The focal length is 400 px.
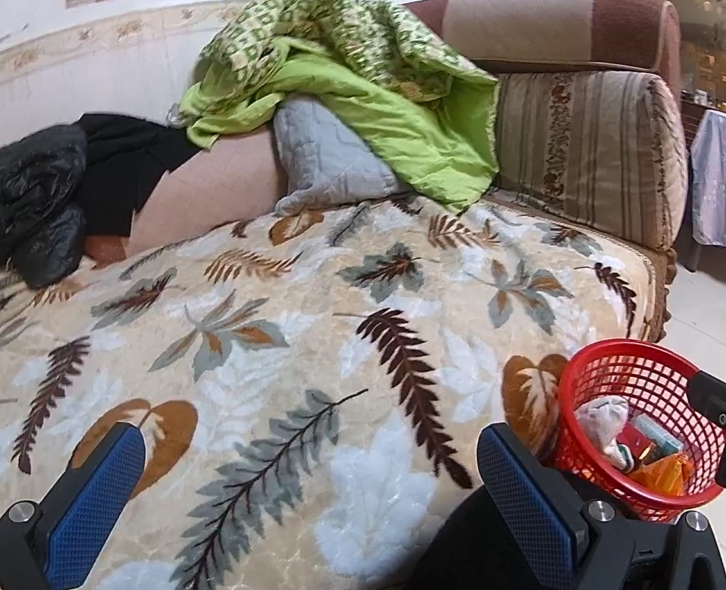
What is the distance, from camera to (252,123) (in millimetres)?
841

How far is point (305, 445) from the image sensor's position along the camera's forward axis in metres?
0.28

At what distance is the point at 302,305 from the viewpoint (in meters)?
0.47

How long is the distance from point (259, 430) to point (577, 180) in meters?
0.74

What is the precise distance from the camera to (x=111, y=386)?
1.118ft

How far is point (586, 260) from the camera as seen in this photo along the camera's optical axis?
544mm

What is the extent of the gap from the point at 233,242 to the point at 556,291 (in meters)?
0.54

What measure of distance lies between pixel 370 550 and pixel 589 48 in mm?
913

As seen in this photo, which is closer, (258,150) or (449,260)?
(449,260)

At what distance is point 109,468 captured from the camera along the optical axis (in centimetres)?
7.6

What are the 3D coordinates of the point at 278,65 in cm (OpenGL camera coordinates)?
(-18.5, 55.5, -82.3)

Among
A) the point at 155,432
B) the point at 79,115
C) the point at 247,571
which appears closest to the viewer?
the point at 247,571

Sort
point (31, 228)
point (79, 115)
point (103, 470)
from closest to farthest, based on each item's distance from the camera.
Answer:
point (103, 470), point (31, 228), point (79, 115)

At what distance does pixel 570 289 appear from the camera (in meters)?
0.48

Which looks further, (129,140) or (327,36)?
(327,36)

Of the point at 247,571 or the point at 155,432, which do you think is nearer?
the point at 247,571

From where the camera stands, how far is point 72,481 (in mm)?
64

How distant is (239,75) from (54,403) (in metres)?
0.76

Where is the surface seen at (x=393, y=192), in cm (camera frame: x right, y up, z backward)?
(6.8, 22.1, -83.3)

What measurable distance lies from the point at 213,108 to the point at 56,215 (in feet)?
1.42

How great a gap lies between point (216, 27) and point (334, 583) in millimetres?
1248

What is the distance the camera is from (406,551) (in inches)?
8.94

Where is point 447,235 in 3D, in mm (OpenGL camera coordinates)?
(140, 98, -639)
